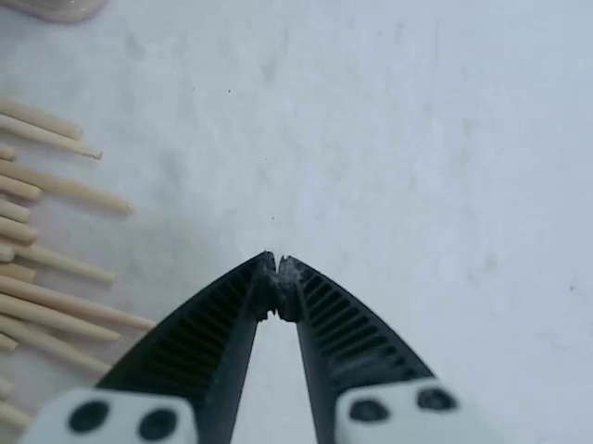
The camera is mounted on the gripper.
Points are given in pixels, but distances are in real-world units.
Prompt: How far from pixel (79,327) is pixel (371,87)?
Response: 15.4 cm

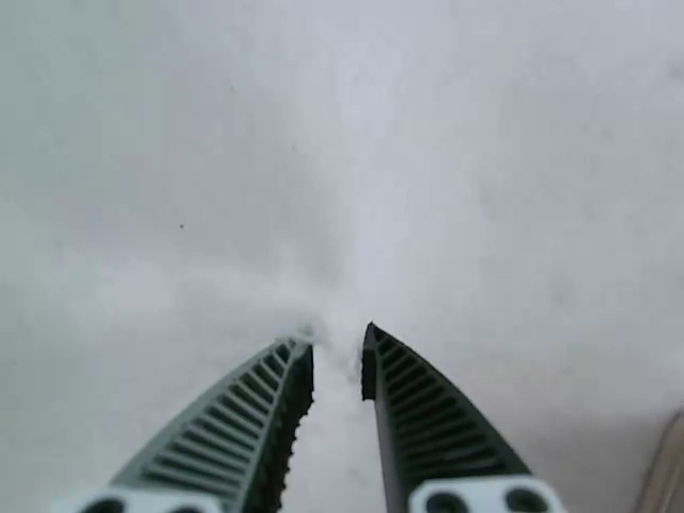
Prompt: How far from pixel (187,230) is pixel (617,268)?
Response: 14.1 cm

